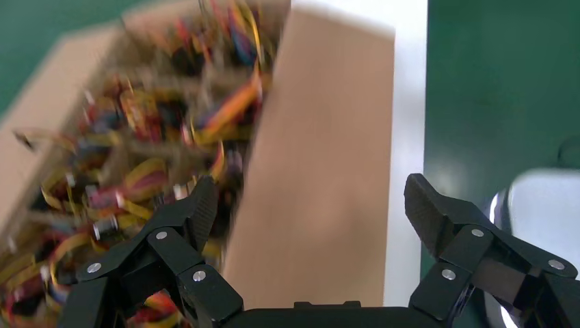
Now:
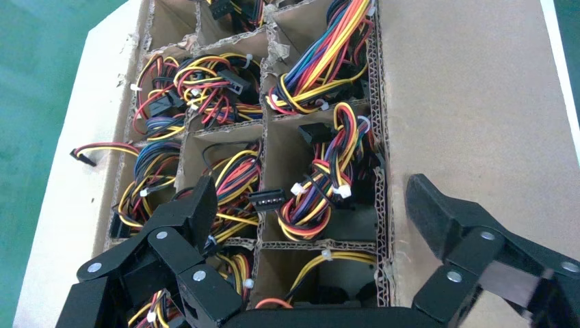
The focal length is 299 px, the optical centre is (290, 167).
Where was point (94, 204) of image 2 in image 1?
[21, 177]
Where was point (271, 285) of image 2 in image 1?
hidden
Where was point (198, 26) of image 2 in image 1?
[154, 63]
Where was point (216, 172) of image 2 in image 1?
[136, 175]
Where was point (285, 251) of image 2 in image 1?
hidden
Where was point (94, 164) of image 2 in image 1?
[32, 147]
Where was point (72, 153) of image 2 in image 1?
[14, 131]
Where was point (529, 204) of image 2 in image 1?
[315, 231]
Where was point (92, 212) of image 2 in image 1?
[17, 186]
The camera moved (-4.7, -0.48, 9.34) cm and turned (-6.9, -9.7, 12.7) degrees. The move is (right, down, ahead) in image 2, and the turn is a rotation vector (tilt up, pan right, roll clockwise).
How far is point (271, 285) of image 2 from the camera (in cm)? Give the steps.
In image 1: hidden, so can't triangulate
Estimated depth ≈ 20.2 cm
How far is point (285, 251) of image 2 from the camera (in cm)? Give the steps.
In image 1: hidden, so can't triangulate
Estimated depth ≈ 21.5 cm
